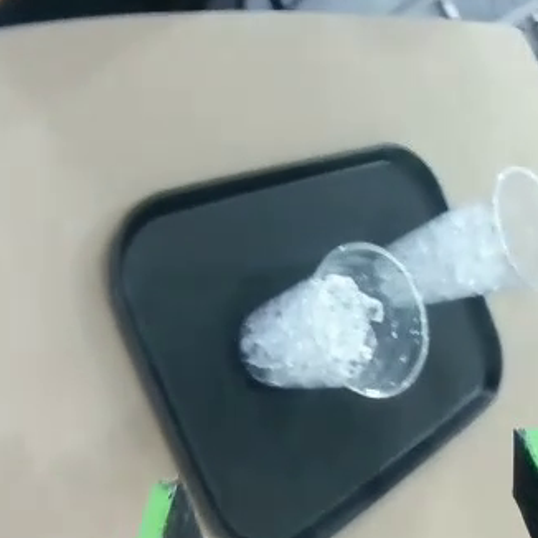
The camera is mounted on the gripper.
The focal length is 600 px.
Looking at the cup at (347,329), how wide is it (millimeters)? 110 mm.
